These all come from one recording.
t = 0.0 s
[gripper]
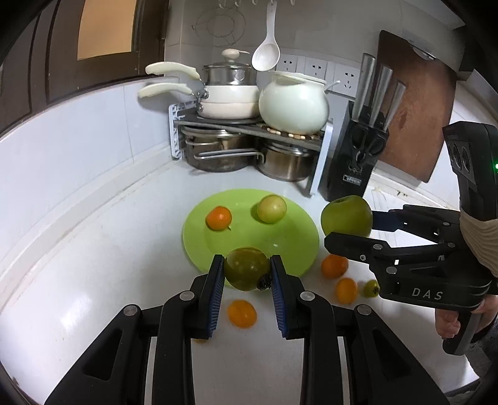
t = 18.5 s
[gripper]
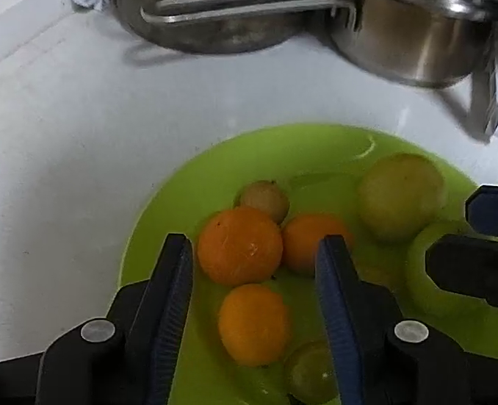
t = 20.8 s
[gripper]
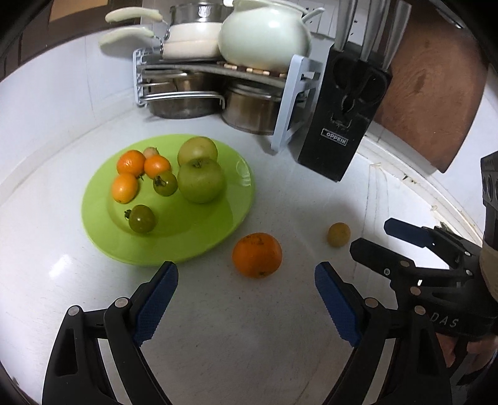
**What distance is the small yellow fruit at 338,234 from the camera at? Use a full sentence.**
From where the picture was taken, the small yellow fruit at 338,234 is about 0.194 meters away.

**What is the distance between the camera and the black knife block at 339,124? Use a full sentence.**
The black knife block at 339,124 sits 0.236 meters from the camera.

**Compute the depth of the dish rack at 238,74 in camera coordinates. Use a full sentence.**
The range from the camera to the dish rack at 238,74 is 0.231 meters.

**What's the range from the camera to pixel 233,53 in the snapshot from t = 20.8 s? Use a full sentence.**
The depth of pixel 233,53 in the snapshot from t = 20.8 s is 0.215 meters.

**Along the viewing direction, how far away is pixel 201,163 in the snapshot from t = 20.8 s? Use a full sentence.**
Pixel 201,163 in the snapshot from t = 20.8 s is at a depth of 0.189 meters.

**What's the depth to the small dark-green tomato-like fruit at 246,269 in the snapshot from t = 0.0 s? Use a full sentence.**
From the lens, the small dark-green tomato-like fruit at 246,269 in the snapshot from t = 0.0 s is about 0.107 meters away.

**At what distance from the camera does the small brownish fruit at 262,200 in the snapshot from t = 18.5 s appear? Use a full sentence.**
The range from the camera to the small brownish fruit at 262,200 in the snapshot from t = 18.5 s is 0.232 meters.

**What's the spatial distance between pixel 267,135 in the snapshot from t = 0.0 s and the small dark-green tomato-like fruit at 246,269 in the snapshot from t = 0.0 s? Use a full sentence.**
Measured in 3D, the distance from pixel 267,135 in the snapshot from t = 0.0 s to the small dark-green tomato-like fruit at 246,269 in the snapshot from t = 0.0 s is 0.324 meters.

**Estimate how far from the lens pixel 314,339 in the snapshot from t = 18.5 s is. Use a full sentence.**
The distance between the camera and pixel 314,339 in the snapshot from t = 18.5 s comes out to 0.209 meters.

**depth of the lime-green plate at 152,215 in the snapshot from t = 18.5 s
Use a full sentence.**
The distance between the camera and the lime-green plate at 152,215 in the snapshot from t = 18.5 s comes out to 0.231 meters.

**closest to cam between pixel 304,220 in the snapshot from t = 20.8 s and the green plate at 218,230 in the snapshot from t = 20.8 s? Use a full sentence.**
Between pixel 304,220 in the snapshot from t = 20.8 s and the green plate at 218,230 in the snapshot from t = 20.8 s, the one more in the foreground is the green plate at 218,230 in the snapshot from t = 20.8 s.

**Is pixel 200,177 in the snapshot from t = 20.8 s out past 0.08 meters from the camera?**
yes

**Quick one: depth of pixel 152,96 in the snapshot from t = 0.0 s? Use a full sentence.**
The estimated depth of pixel 152,96 in the snapshot from t = 0.0 s from the camera is 0.375 meters.

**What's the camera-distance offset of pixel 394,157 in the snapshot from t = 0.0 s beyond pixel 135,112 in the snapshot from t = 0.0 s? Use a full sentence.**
Depth-wise, pixel 394,157 in the snapshot from t = 0.0 s exceeds pixel 135,112 in the snapshot from t = 0.0 s by 0.055 meters.

